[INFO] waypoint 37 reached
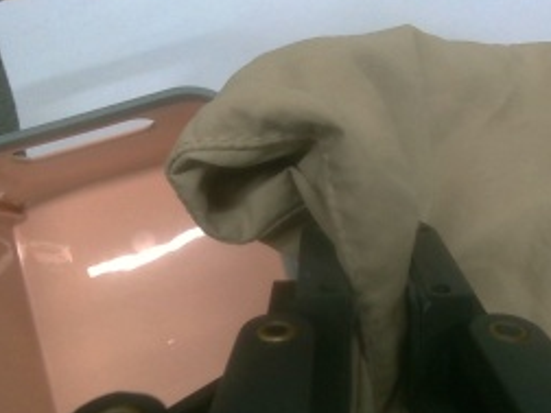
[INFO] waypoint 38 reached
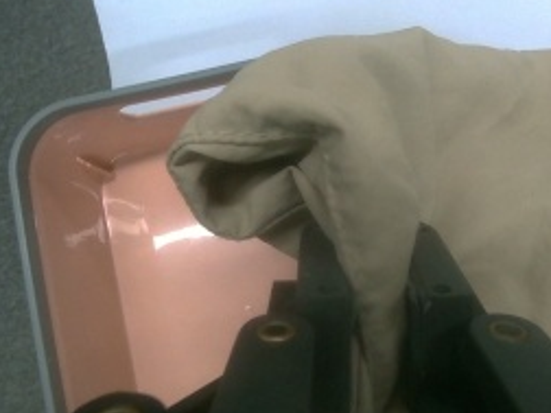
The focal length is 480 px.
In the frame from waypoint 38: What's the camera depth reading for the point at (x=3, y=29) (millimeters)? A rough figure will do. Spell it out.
One thousand one hundred twenty-four millimetres
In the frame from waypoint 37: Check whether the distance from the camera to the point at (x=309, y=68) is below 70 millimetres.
No
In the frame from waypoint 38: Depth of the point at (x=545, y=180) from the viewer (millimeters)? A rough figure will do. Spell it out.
One hundred eighty-two millimetres
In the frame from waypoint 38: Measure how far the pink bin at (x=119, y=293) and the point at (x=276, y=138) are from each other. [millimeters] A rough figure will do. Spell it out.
Two hundred seventy-nine millimetres
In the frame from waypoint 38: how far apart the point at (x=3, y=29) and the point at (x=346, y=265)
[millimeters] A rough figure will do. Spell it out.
One thousand two hundred sixty-nine millimetres
